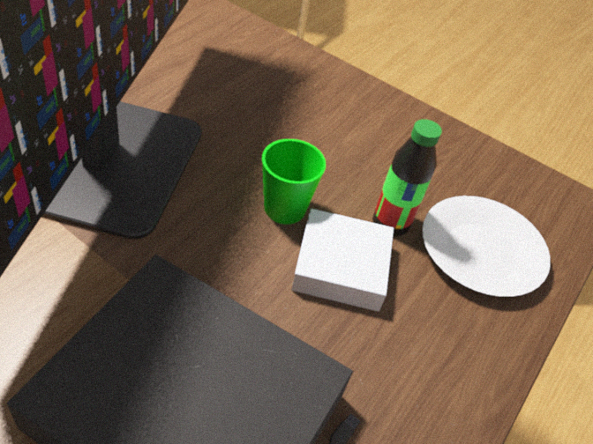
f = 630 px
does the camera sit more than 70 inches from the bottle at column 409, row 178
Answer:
no
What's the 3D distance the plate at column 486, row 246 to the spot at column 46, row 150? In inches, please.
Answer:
Looks like 20.5 inches.
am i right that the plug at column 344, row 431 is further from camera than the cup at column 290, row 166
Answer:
no
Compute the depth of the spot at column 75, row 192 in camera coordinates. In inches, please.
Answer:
Approximately 29.2 inches.
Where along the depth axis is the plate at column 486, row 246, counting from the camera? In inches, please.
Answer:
Around 31.1 inches.
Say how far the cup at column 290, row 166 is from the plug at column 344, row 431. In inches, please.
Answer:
I get 12.7 inches.
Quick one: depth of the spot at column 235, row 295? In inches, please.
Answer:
27.2 inches or so.
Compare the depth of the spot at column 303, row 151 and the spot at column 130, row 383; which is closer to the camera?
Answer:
I'd say the spot at column 130, row 383.
